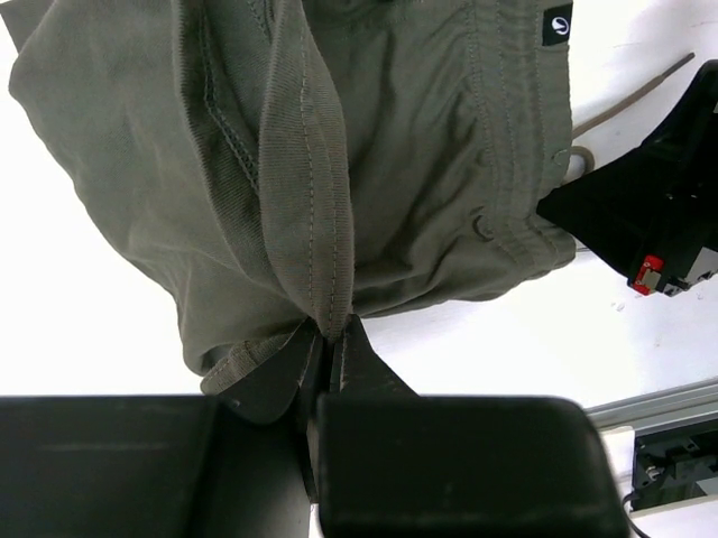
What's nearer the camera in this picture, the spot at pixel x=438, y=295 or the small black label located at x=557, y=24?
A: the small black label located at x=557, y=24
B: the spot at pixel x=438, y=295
A
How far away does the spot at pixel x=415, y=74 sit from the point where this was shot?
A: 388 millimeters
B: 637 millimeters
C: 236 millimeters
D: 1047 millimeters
C
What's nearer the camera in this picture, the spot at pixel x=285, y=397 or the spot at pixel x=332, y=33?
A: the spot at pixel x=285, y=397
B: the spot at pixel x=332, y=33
A
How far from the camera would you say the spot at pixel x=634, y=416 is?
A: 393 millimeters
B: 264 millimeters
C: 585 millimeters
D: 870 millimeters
A
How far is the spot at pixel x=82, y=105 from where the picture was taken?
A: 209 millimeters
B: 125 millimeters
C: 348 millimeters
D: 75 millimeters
A
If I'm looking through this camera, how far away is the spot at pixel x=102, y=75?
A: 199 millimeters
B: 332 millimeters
A
